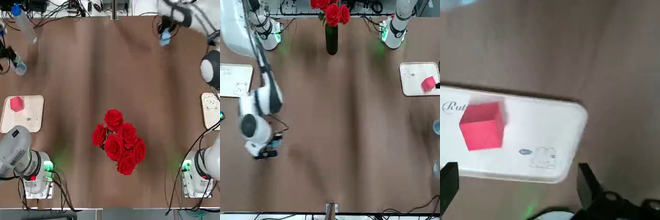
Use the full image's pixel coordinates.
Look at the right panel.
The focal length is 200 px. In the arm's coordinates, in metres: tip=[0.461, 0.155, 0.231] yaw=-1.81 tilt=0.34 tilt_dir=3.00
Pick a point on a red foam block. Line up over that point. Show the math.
Red foam block: at (481, 126)
Spot straight below the gripper: (522, 71)
Error right in the image: about -0.072 m
Error up in the image: about -0.077 m
Image right, in the arm's axes = (cos(yaw), sin(yaw)) = (cos(-1.81), sin(-1.81)) = (-0.237, -0.972)
Image up, in the arm's axes = (-sin(yaw), cos(yaw)) = (0.972, -0.237)
Move = error right * image right + error up * image up = -0.072 * (-0.237, -0.972) + (-0.077) * (0.972, -0.237) = (-0.058, 0.088) m
Target = tip + move = (0.461, 0.155) + (-0.058, 0.088) = (0.403, 0.243) m
Length of the move = sqrt((-0.058)^2 + 0.088^2) = 0.105 m
Lined up to begin with (within 0.02 m)? 0.105 >= 0.02, so no
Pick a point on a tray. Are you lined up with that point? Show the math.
Tray: at (545, 129)
Spot straight below the gripper: (522, 71)
Error right in the image: about 0.043 m
Error up in the image: about -0.127 m
Image right, in the arm's axes = (cos(yaw), sin(yaw)) = (cos(-1.81), sin(-1.81)) = (-0.237, -0.972)
Image up, in the arm's axes = (-sin(yaw), cos(yaw)) = (0.972, -0.237)
Move = error right * image right + error up * image up = 0.043 * (-0.237, -0.972) + (-0.127) * (0.972, -0.237) = (-0.134, -0.012) m
Target = tip + move = (0.461, 0.155) + (-0.134, -0.012) = (0.327, 0.143) m
Length of the move = sqrt((-0.134)^2 + (-0.012)^2) = 0.135 m
Lined up (within 0.02 m)? 0.135 >= 0.02, so no
